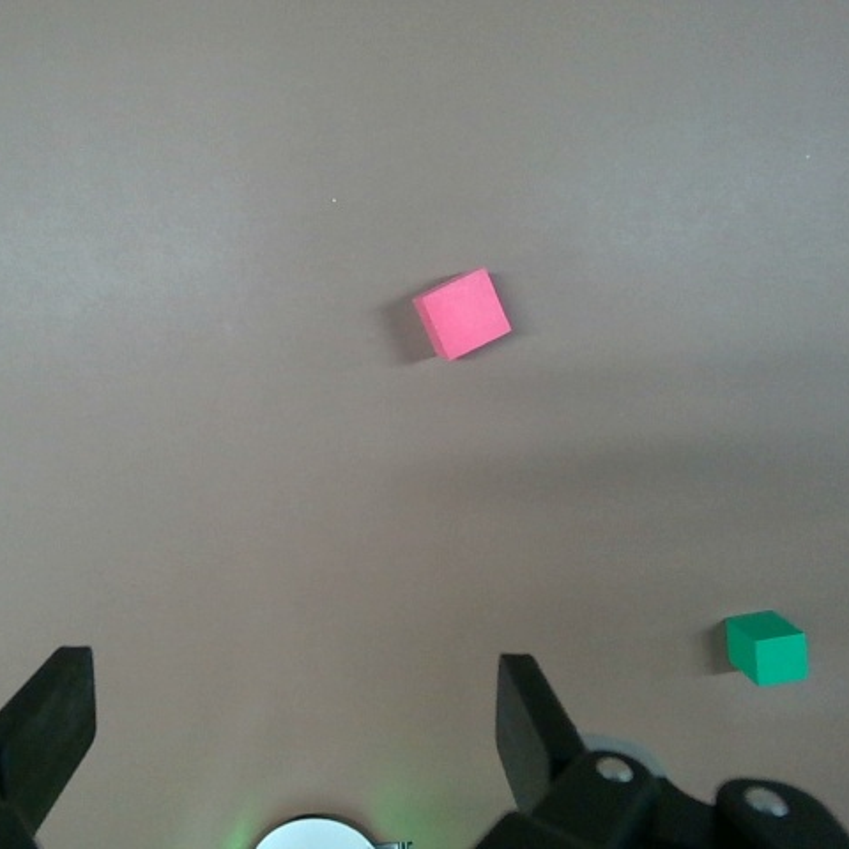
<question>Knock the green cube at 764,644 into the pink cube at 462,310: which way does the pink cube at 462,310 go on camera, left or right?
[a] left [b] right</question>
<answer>a</answer>
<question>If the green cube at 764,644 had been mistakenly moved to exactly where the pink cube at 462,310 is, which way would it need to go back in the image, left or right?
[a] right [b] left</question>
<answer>a</answer>
